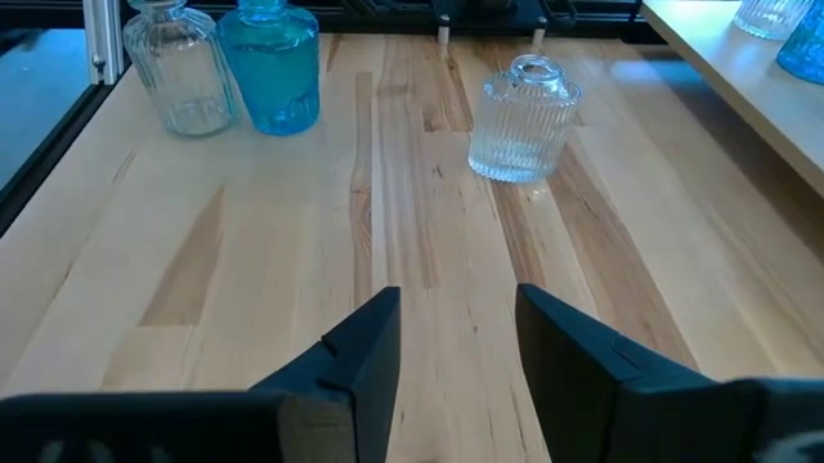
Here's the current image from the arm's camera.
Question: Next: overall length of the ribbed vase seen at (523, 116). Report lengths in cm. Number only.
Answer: 8.7

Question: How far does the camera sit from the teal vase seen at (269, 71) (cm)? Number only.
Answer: 29.3

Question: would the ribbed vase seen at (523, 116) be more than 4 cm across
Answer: yes

